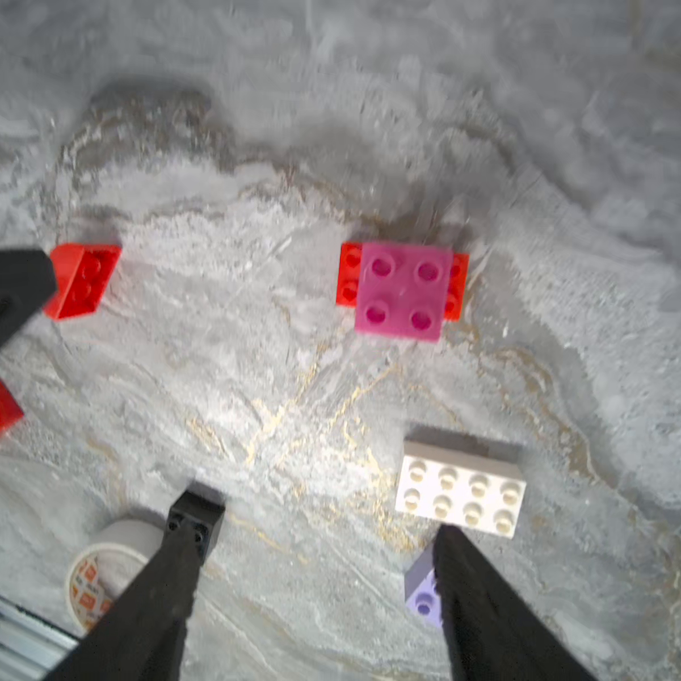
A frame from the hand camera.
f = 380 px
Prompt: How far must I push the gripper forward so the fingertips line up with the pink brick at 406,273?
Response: Something like 69 mm.

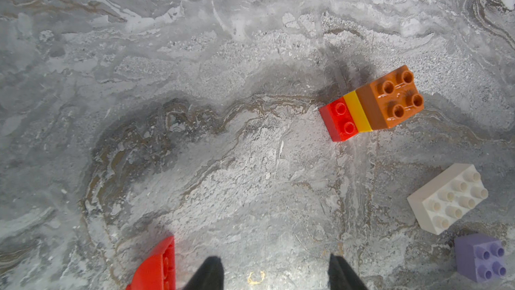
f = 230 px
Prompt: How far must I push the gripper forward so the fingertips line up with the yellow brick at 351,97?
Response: Something like 112 mm.

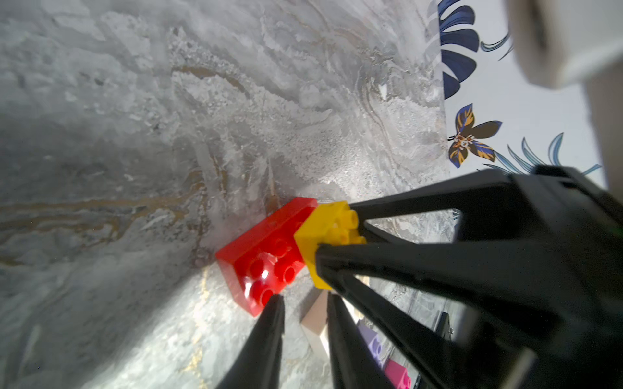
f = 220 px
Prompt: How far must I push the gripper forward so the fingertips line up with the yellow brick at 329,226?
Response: Something like 27 mm.

